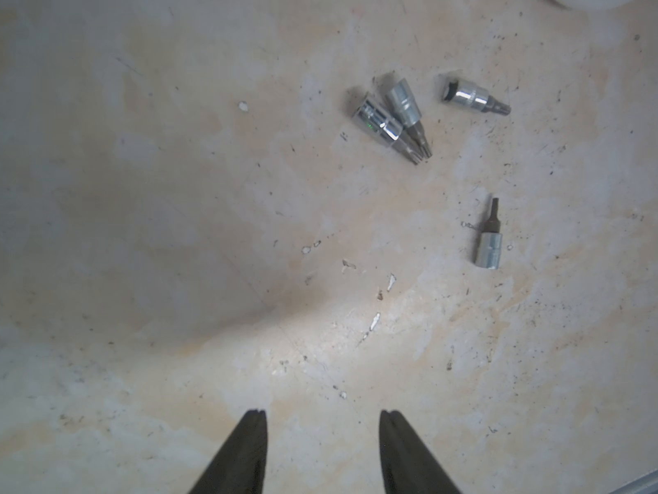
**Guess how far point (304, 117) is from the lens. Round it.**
~0.12 meters

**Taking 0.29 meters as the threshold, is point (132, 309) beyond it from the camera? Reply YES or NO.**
NO

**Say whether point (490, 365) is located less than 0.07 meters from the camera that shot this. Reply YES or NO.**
NO

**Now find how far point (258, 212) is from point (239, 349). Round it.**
~0.06 meters

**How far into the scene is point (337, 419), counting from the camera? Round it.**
~0.15 meters

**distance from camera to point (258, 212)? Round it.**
~0.13 meters

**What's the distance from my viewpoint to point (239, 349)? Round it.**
~0.13 meters

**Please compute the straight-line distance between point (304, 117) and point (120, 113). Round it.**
~0.08 meters

